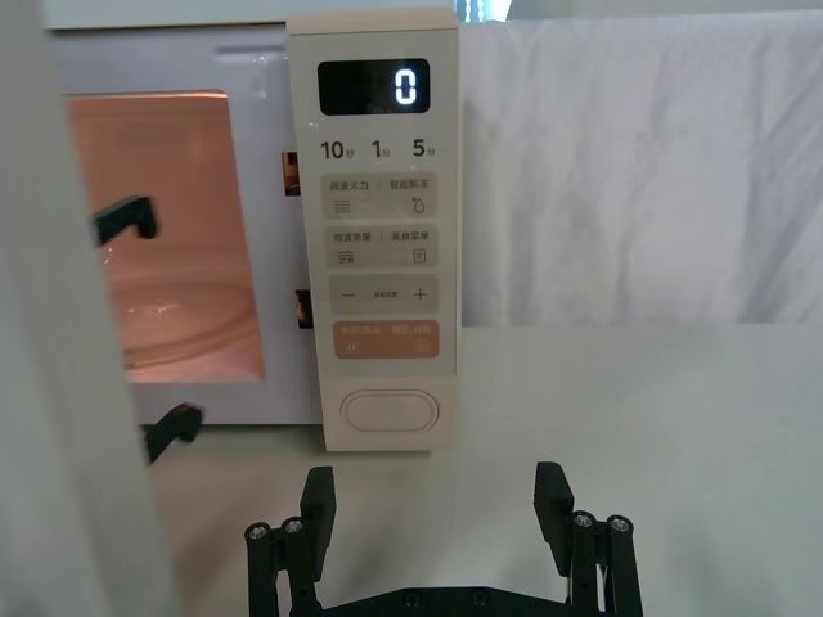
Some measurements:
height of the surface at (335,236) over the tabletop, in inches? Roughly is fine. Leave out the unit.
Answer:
6
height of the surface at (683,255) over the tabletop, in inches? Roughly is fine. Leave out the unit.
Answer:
2
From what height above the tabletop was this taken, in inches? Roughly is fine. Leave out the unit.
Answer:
8
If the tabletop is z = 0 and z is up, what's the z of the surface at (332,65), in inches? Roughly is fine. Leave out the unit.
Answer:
9
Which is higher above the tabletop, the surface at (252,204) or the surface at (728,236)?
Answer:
surface at (252,204)
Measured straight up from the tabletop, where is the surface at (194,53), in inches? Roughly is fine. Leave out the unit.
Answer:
9
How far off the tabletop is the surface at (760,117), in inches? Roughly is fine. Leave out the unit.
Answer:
8
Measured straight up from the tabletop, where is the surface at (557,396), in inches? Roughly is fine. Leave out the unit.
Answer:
0
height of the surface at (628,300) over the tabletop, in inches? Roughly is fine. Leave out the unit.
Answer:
0
